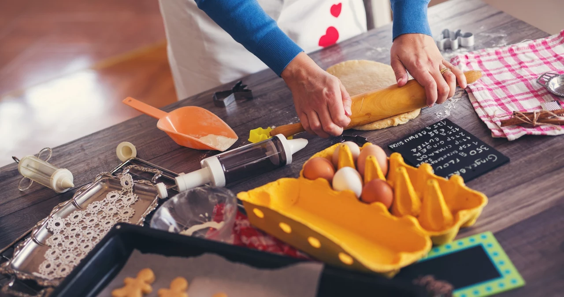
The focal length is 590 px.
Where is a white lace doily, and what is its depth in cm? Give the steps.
Pixel: (84, 230)
Endpoints: (36, 274), (132, 187)
Apparent span = sqrt((132 - 36)^2 + (274 - 187)^2) = 130 px
True span ≈ 18.3 cm
Depth = focal length * true span / apparent span = 590 * 18.3 / 130 = 83.1 cm
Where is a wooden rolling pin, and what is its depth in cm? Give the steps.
Pixel: (382, 103)
Endpoints: (270, 134), (480, 75)
Apparent span = sqrt((480 - 270)^2 + (134 - 75)^2) = 218 px
True span ≈ 33.8 cm
Depth = focal length * true span / apparent span = 590 * 33.8 / 218 = 91.5 cm
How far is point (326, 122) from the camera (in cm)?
89.9
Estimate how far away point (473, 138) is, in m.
0.87
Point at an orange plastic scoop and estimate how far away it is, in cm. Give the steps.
Pixel: (191, 126)
Endpoints: (123, 101), (235, 141)
Apparent span = sqrt((235 - 123)^2 + (141 - 101)^2) = 119 px
True span ≈ 19.9 cm
Depth = focal length * true span / apparent span = 590 * 19.9 / 119 = 98.7 cm
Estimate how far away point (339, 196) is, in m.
0.75
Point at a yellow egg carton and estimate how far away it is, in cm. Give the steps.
Pixel: (364, 221)
Endpoints: (249, 214), (480, 211)
Apparent span = sqrt((480 - 249)^2 + (214 - 211)^2) = 231 px
True span ≈ 28.7 cm
Depth = focal length * true span / apparent span = 590 * 28.7 / 231 = 73.3 cm
